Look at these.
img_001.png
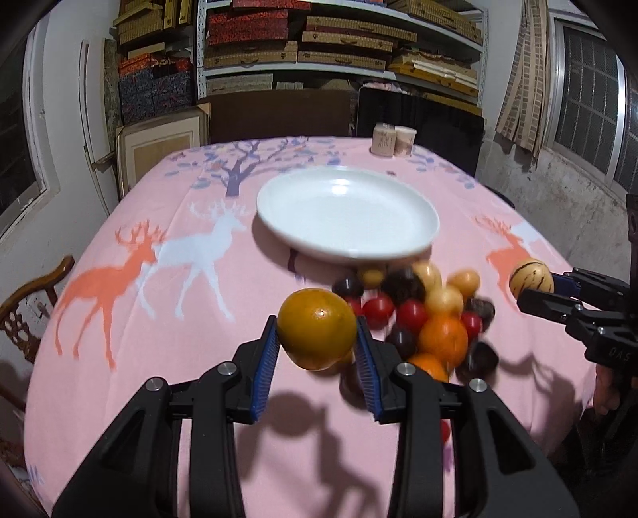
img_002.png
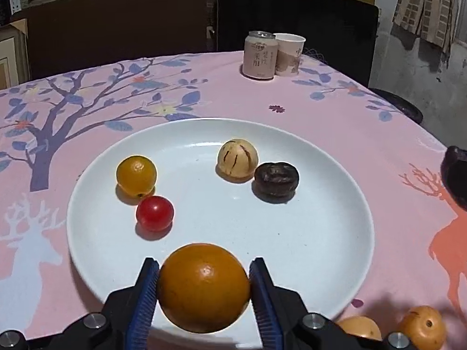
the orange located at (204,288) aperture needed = 3.6 cm.
